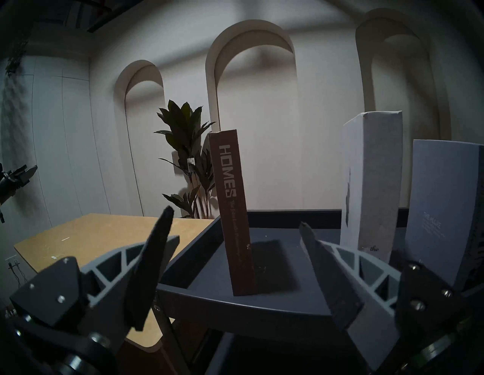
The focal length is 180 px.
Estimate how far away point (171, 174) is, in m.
2.149
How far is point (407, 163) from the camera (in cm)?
139.4
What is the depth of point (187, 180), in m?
1.892
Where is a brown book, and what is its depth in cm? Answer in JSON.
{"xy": [224, 142], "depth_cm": 25.1}
